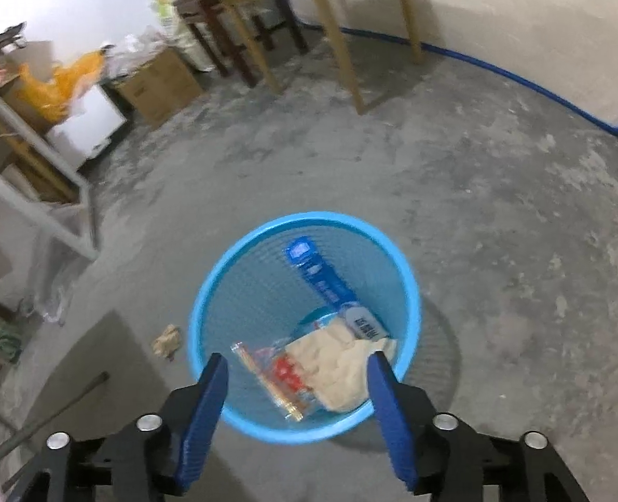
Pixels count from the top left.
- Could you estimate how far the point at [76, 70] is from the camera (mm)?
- Around 1128 millimetres.
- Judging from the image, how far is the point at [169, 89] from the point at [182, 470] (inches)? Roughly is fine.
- Around 56 inches.
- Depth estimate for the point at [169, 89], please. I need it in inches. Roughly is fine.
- Around 45 inches.
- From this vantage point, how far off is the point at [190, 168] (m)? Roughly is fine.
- Around 0.93 metres.
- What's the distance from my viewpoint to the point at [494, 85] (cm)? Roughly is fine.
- Around 73 centimetres.
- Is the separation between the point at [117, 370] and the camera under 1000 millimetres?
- Yes.
